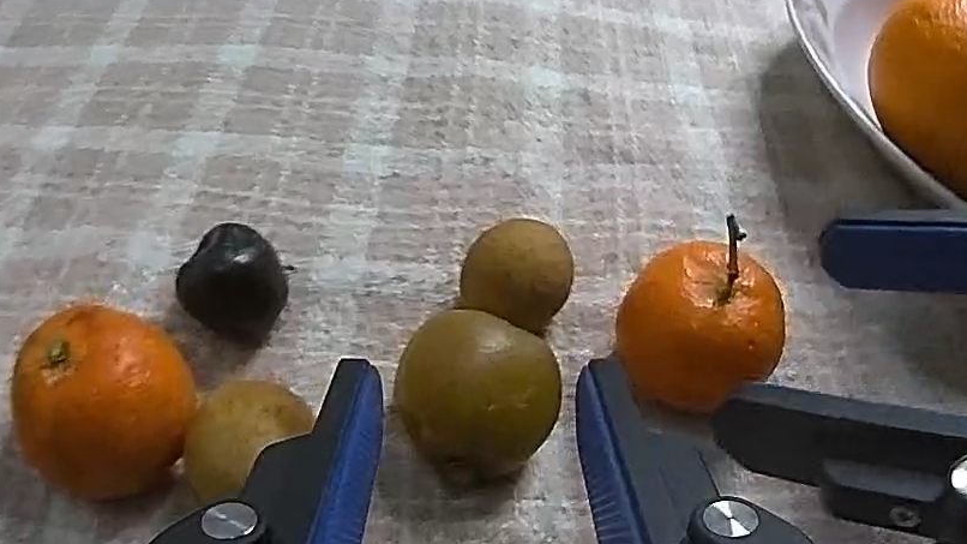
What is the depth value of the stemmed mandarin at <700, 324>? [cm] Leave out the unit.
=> 14.1
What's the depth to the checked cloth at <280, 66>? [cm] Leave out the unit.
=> 22.1
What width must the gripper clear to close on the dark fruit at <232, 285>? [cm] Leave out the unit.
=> 2.4
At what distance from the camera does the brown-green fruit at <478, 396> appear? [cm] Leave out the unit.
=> 13.4
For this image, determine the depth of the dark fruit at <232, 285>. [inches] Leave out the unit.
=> 6.0
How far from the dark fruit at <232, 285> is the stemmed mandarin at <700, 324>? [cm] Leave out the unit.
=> 9.8
